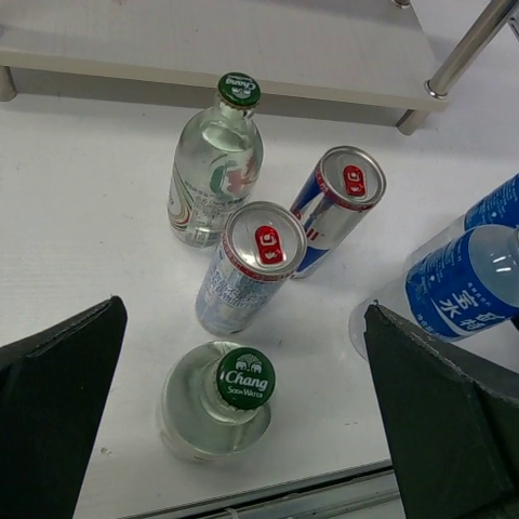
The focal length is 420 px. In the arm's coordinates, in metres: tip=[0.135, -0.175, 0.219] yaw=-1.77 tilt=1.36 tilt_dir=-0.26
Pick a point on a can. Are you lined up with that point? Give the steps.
Can: at (263, 243)
Going straight down, the gripper lands at: (200, 363)
Error right in the picture ≈ 0.031 m
Error up in the picture ≈ 0.075 m
Picture right, in the arm's axes = (cos(yaw), sin(yaw)) = (cos(-1.77), sin(-1.77)) = (-0.198, -0.980)
Picture up, in the arm's axes = (-sin(yaw), cos(yaw)) = (0.980, -0.198)
Move = error right × picture right + error up × picture up = 0.031 × (-0.198, -0.980) + 0.075 × (0.980, -0.198) = (0.067, -0.045) m
Goal = tip + move = (0.135, -0.175) + (0.067, -0.045) = (0.202, -0.220) m
Length of the move = √(0.067² + (-0.045)²) = 0.081 m
Lined up (within 0.02 m)? 0.081 ≥ 0.02, so no
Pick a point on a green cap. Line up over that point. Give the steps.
Green cap: at (245, 375)
Going straight down, the gripper lands at: (200, 363)
Error right in the picture ≈ 0.013 m
Error up in the picture ≈ -0.013 m
Picture right, in the arm's axes = (cos(yaw), sin(yaw)) = (cos(-1.77), sin(-1.77)) = (-0.198, -0.980)
Picture up, in the arm's axes = (-sin(yaw), cos(yaw)) = (0.980, -0.198)
Move = error right × picture right + error up × picture up = 0.013 × (-0.198, -0.980) + (-0.013) × (0.980, -0.198) = (-0.015, -0.010) m
Goal = tip + move = (0.135, -0.175) + (-0.015, -0.010) = (0.120, -0.185) m
Length of the move = √((-0.015)² + (-0.010)²) = 0.018 m
Lined up before the move (within 0.02 m)? 0.018 < 0.02, so yes
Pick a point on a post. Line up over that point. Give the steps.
Post: at (486, 31)
Going straight down, the gripper lands at: (200, 363)
Error right in the picture ≈ 0.252 m
Error up in the picture ≈ 0.347 m
Picture right, in the arm's axes = (cos(yaw), sin(yaw)) = (cos(-1.77), sin(-1.77)) = (-0.198, -0.980)
Picture up, in the arm's axes = (-sin(yaw), cos(yaw)) = (0.980, -0.198)
Move = error right × picture right + error up × picture up = 0.252 × (-0.198, -0.980) + 0.347 × (0.980, -0.198) = (0.290, -0.316) m
Goal = tip + move = (0.135, -0.175) + (0.290, -0.316) = (0.425, -0.491) m
Length of the move = √(0.290² + (-0.316)²) = 0.429 m
Lined up before the move (within 0.02 m)? 0.429 ≥ 0.02, so no
